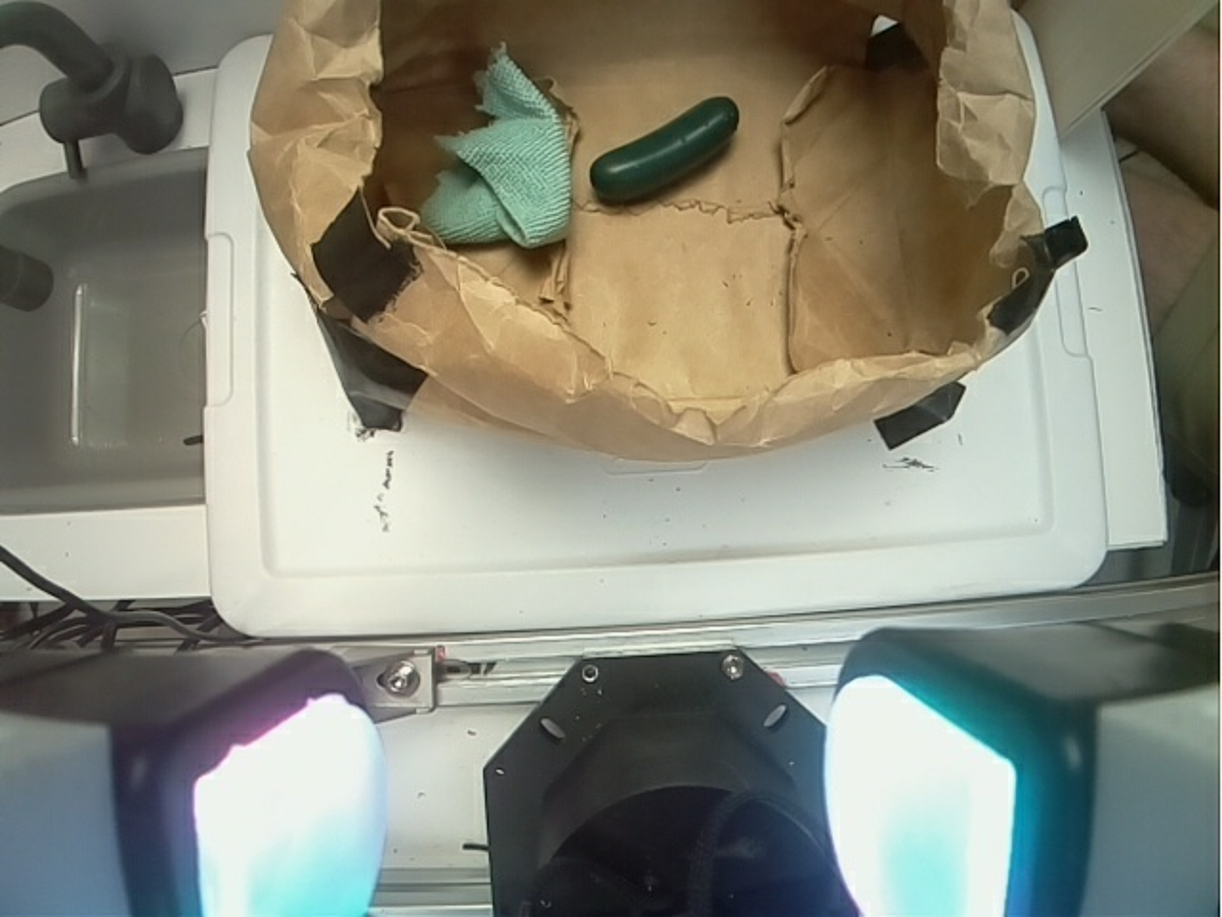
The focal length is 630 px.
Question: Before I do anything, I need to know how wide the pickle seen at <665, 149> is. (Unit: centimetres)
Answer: 2.5 cm

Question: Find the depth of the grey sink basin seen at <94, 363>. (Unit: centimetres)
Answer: 30.1 cm

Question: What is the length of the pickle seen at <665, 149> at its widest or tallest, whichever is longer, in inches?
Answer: 2.8 in

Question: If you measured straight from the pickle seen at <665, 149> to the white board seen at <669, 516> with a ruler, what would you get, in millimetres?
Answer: 161 mm

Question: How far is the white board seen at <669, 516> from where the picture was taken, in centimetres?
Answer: 28.1 cm

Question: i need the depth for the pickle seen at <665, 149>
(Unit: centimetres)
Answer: 27.0 cm

